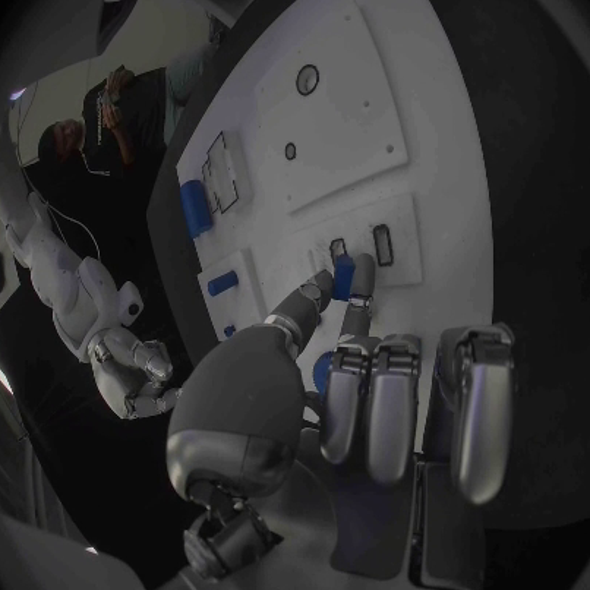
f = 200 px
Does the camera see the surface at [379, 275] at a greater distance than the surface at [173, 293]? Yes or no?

No

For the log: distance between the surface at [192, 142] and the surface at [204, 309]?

It's about 23.8 cm.

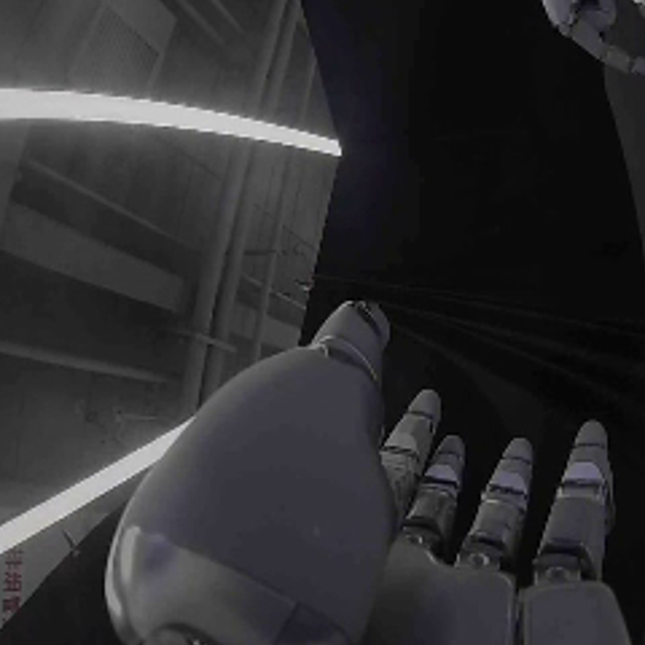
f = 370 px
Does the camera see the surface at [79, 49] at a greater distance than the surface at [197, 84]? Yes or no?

No

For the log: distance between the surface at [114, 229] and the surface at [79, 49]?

It's about 98.6 cm.

